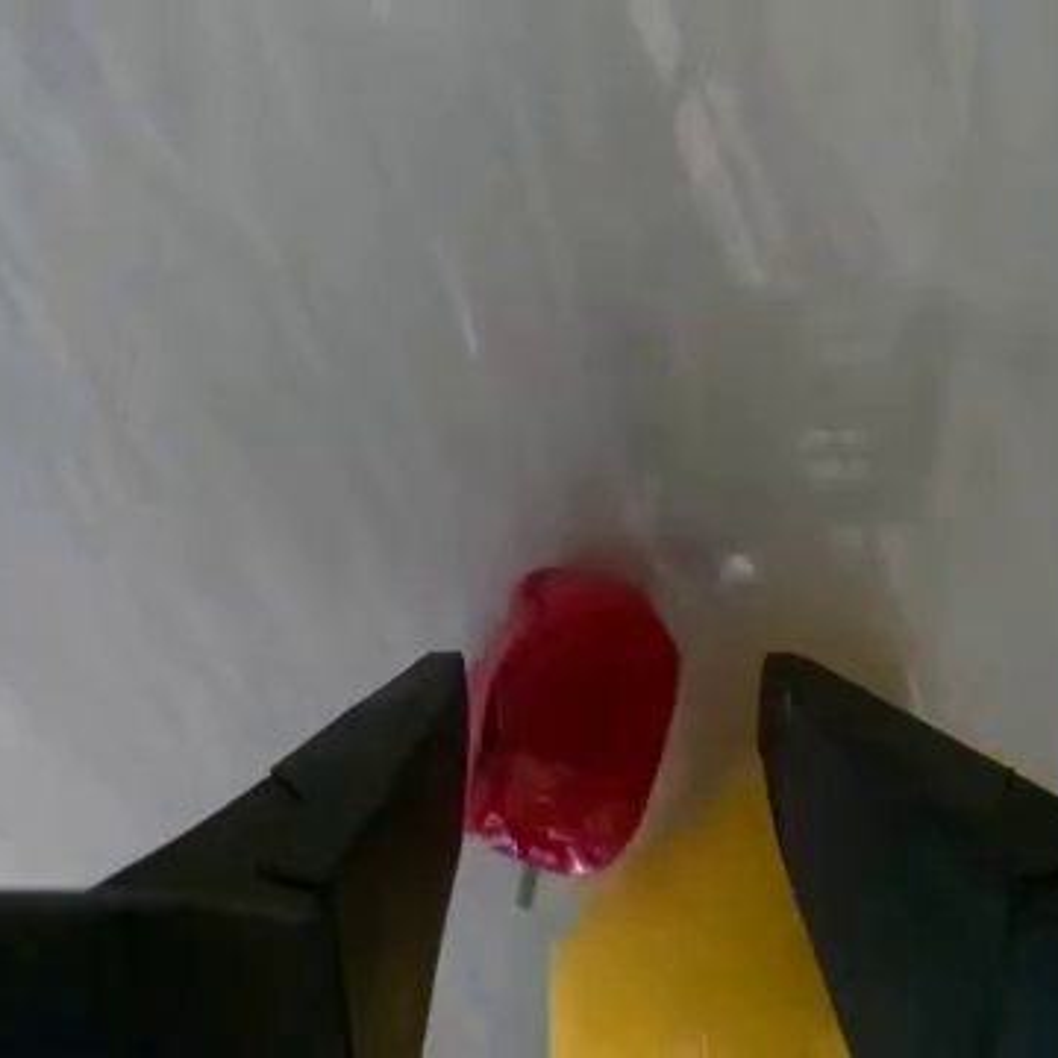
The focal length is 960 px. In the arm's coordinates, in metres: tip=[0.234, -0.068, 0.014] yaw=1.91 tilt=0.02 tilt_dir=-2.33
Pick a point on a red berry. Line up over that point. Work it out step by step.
Red berry: pixel (571, 715)
Where the gripper would land: (624, 692)
Offset right in the picture: about -0.006 m
Offset up in the picture: about -0.002 m
Picture right, in the arm's axes = (cos(yaw), sin(yaw)) = (cos(1.91), sin(1.91)) = (-0.333, 0.943)
Picture up, in the arm's axes = (-sin(yaw), cos(yaw)) = (-0.943, -0.333)
Move = offset right * picture right + offset up * picture up = -0.006 * (-0.333, 0.943) + (-0.002) * (-0.943, -0.333) = (0.004, -0.005) m
Target = tip + move = (0.234, -0.068) + (0.004, -0.005) = (0.238, -0.073) m
Length of the move = sqrt(0.004^2 + (-0.005)^2) = 0.006 m
Lined up before the move (within 0.02 m)? 0.006 < 0.02, so yes
